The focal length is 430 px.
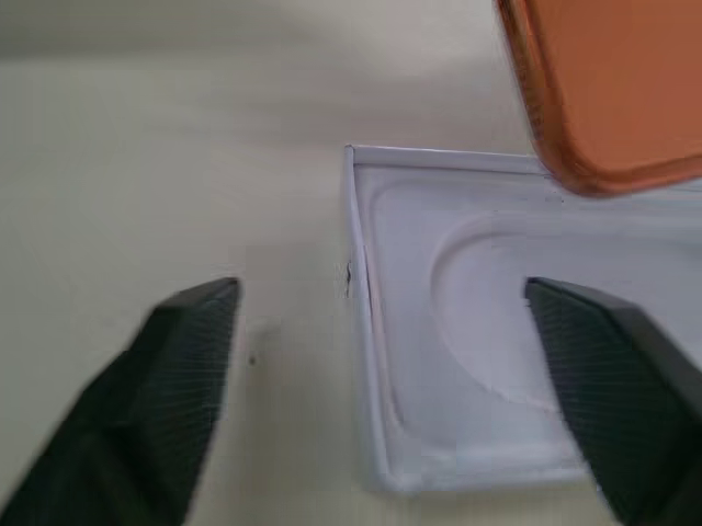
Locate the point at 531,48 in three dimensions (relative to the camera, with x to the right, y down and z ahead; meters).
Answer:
(0.039, -0.046, 0.091)

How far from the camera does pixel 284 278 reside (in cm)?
11.7

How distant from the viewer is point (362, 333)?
0.109 meters

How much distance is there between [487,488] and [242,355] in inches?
2.49

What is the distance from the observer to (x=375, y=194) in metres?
0.134

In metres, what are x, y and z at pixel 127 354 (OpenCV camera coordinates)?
(-0.033, 0.014, 0.065)

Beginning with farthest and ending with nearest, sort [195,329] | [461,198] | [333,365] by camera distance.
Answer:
[461,198] > [333,365] > [195,329]

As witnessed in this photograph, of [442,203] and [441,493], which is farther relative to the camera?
[442,203]

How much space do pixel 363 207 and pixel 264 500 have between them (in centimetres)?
8.1

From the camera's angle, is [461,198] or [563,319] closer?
[563,319]

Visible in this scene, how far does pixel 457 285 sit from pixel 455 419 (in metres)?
0.038

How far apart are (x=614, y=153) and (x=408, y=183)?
0.198 feet

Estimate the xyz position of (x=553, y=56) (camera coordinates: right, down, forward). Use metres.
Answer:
(0.044, -0.044, 0.091)

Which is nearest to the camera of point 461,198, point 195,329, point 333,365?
point 195,329

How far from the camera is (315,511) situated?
89 mm

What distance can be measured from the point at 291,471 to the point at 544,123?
0.092m

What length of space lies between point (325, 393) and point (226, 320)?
0.031 metres

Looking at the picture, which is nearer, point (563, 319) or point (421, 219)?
point (563, 319)

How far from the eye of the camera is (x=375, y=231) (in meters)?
0.127

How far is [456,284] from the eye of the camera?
0.407 feet

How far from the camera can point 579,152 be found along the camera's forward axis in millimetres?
90

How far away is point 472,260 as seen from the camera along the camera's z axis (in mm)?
130

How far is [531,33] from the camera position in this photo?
91 mm
